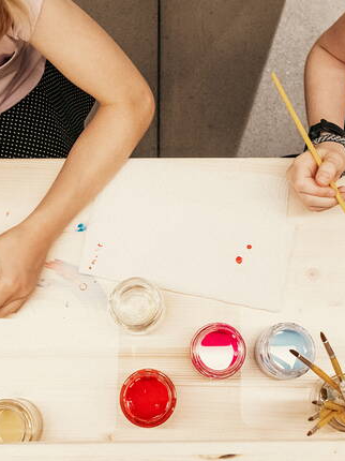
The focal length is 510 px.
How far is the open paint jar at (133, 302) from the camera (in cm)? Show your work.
Edge pixels: (108, 305), (164, 305)
True span across the view ≈ 7.0 cm
Span in pixels = 164 − 108 = 56 px
Depth = focal length × true span ÷ span in pixels = 510 × 7.0 ÷ 56 = 63.8 cm
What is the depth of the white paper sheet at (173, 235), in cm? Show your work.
Edge pixels: (85, 235), (292, 235)
True span across the view ≈ 28.2 cm
Span in pixels = 292 − 85 = 207 px
Depth = focal length × true span ÷ span in pixels = 510 × 28.2 ÷ 207 = 69.5 cm
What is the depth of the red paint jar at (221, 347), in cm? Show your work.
Edge pixels: (189, 352), (247, 352)
True span across the view ≈ 7.0 cm
Span in pixels = 247 − 189 = 58 px
Depth = focal length × true span ÷ span in pixels = 510 × 7.0 ÷ 58 = 61.6 cm
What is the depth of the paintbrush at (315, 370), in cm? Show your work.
Edge pixels: (291, 349), (340, 392)
True span across the view ≈ 6.7 cm
Span in pixels = √((340 − 291)² + (392 − 349)²) = 65 px
Depth = focal length × true span ÷ span in pixels = 510 × 6.7 ÷ 65 = 52.6 cm
